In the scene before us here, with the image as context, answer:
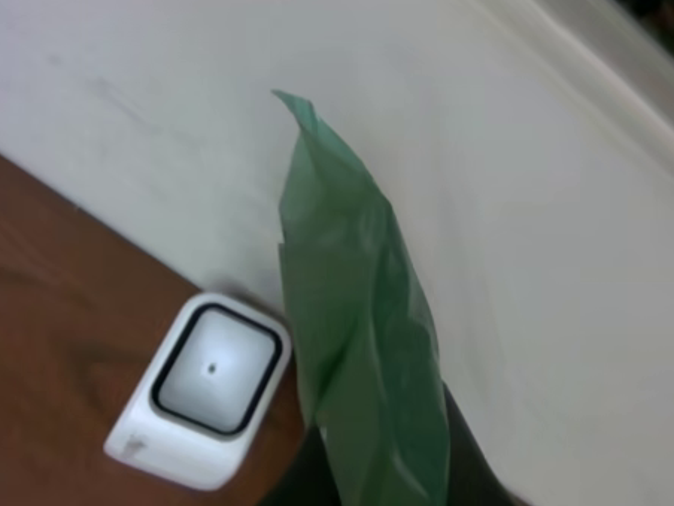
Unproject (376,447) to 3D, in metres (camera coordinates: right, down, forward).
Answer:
(0.006, 0.029, 0.072)

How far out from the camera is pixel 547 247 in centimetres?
29.2

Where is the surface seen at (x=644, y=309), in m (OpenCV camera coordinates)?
(0.200, 0.037, 0.295)

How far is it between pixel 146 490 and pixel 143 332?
12.3 cm

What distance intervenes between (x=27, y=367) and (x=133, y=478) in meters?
0.11

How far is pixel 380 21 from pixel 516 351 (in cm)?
25.7

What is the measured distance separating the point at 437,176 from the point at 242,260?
0.645 ft

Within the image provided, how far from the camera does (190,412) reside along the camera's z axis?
0.35 metres

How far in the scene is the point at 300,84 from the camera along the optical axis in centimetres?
28.2

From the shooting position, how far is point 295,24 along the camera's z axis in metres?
0.26

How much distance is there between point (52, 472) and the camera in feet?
1.16

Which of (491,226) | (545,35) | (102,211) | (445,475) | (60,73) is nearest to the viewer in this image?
(445,475)

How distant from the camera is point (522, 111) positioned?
9.65 inches

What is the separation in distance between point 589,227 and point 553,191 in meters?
0.03

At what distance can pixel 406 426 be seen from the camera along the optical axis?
0.07m

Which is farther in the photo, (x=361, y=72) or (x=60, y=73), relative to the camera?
(x=60, y=73)

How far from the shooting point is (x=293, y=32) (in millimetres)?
263

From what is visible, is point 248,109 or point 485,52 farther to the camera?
point 248,109

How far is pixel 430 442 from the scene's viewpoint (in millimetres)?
70

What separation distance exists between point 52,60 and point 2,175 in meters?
0.14

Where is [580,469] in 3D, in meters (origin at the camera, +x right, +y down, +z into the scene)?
(0.232, 0.206, 0.440)

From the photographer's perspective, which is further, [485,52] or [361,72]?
[361,72]

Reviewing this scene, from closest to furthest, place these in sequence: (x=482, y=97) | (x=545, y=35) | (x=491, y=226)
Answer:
(x=545, y=35) → (x=482, y=97) → (x=491, y=226)
